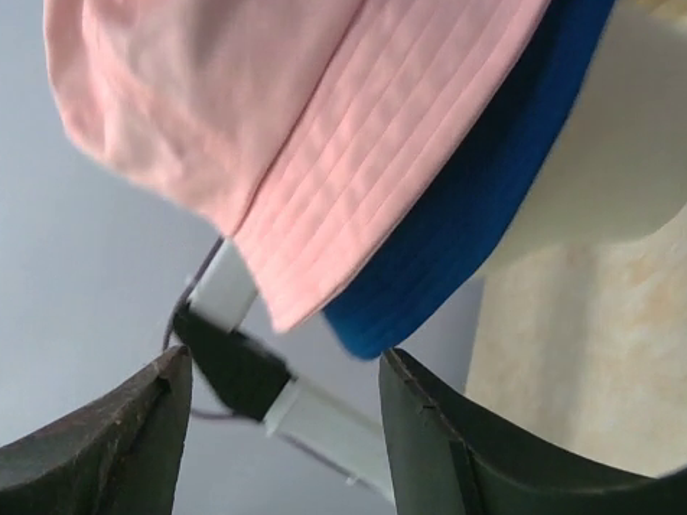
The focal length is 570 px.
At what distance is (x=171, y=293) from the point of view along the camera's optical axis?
0.828 m

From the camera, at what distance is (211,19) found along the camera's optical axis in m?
0.161

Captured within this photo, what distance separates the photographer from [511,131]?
0.167m

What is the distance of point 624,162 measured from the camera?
0.230 m

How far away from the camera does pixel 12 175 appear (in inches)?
31.24

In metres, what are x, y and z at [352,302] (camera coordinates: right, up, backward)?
(0.003, -0.018, -0.224)

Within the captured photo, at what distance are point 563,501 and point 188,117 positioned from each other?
0.156 meters

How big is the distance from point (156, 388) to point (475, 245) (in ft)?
0.375

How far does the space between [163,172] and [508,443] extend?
159mm

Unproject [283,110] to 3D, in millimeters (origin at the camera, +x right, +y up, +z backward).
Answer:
(-18, 44, -172)

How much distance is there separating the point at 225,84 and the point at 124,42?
0.033 m

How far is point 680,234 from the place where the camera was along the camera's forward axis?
0.527 meters

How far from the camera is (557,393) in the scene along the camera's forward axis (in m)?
0.660

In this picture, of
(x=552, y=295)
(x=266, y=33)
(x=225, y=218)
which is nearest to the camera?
(x=266, y=33)

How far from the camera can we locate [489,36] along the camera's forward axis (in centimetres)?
15.4

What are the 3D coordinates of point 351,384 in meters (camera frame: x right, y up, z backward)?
(0.012, -0.206, -0.911)

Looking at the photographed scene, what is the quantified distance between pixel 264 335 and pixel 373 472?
0.356 meters

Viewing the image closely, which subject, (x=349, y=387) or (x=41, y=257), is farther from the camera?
(x=349, y=387)

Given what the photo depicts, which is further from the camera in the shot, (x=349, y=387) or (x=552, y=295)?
(x=349, y=387)

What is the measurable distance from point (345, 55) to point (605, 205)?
137 mm

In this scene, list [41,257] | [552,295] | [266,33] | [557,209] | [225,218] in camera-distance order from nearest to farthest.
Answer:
[266,33] < [225,218] < [557,209] < [552,295] < [41,257]

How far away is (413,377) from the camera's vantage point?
0.387ft

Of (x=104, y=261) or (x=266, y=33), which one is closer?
(x=266, y=33)
